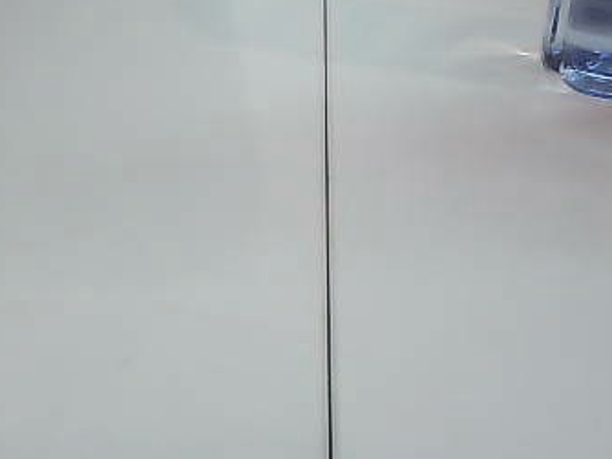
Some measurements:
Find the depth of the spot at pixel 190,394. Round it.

Looking through the camera, the spot at pixel 190,394 is about 25 cm away.

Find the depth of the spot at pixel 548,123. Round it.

Looking through the camera, the spot at pixel 548,123 is about 35 cm away.

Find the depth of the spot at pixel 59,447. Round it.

Looking through the camera, the spot at pixel 59,447 is about 23 cm away.

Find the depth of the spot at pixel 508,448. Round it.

Looking through the camera, the spot at pixel 508,448 is about 23 cm away.

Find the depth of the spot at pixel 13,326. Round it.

Looking through the camera, the spot at pixel 13,326 is about 27 cm away.

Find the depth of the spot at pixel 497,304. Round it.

Looking through the camera, the spot at pixel 497,304 is about 27 cm away.

